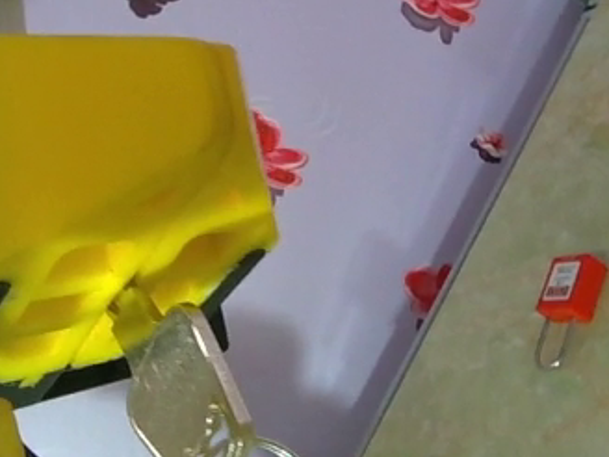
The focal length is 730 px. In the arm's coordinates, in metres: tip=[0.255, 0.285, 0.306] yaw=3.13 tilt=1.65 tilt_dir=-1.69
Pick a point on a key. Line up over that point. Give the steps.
Key: at (179, 344)
Spot straight below the gripper: (319, 425)
Error right in the picture ≈ -0.014 m
Error up in the picture ≈ 0.021 m
Picture right, in the arm's axes = (cos(yaw), sin(yaw)) = (cos(3.13), sin(3.13)) = (-1.000, 0.012)
Picture up, in the arm's axes = (-sin(yaw), cos(yaw)) = (-0.012, -1.000)
Move = error right × picture right + error up × picture up = -0.014 × (-1.000, 0.012) + 0.021 × (-0.012, -1.000) = (0.014, -0.021) m
New position = tip + move = (0.255, 0.285) + (0.014, -0.021) = (0.269, 0.264) m
Length of the move = √(0.014² + (-0.021)²) = 0.025 m
Lined up before the move (within 0.02 m)? 0.025 ≥ 0.02, so no
